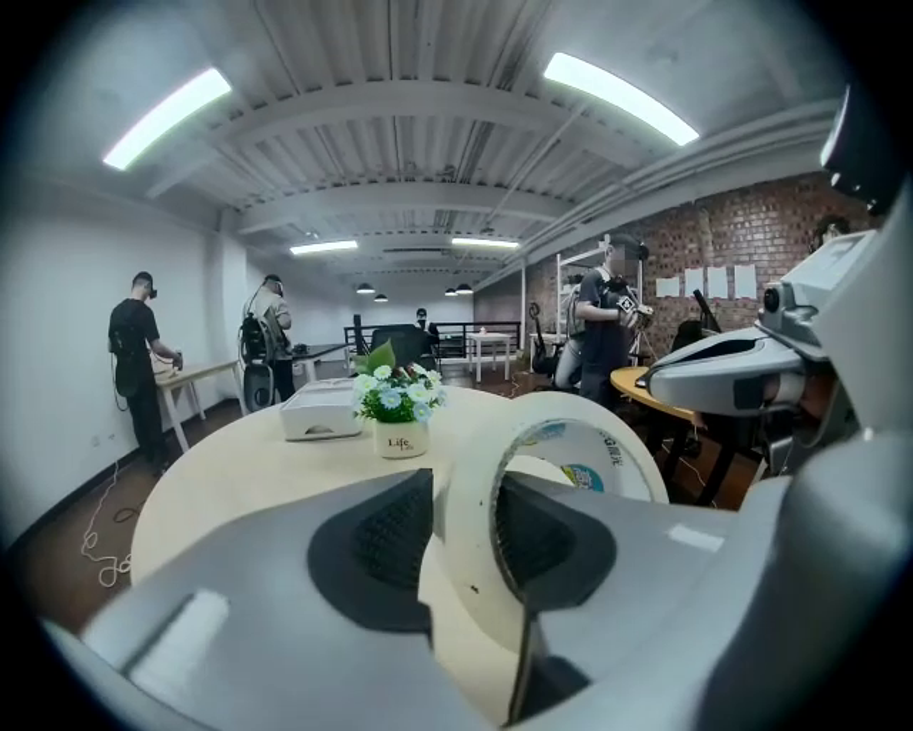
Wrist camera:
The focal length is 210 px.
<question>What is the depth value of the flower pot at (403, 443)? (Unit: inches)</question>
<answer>The depth is 15.6 in.</answer>
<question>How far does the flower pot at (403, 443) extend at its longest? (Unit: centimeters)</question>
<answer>About 10.9 cm.</answer>
